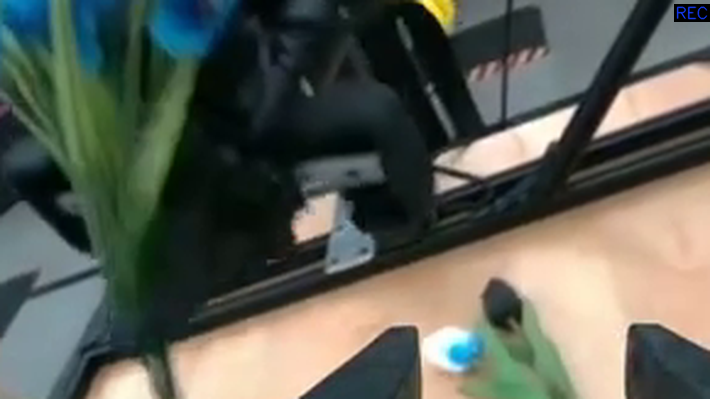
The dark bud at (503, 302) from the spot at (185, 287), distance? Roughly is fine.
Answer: 36 centimetres.
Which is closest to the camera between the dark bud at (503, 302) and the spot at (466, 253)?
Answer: The dark bud at (503, 302).
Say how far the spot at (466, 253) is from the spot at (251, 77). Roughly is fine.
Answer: 46 centimetres.
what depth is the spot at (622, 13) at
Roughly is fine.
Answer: 283 centimetres.
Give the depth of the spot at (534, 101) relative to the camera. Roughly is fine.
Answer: 261 centimetres.
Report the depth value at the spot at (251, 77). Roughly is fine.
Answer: 32 centimetres.
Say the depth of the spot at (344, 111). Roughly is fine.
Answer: 30 centimetres.
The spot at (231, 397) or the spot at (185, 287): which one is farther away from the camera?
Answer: The spot at (231, 397).
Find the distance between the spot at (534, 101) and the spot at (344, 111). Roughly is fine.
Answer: 241 centimetres.
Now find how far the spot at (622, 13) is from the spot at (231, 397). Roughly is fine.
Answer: 252 centimetres.
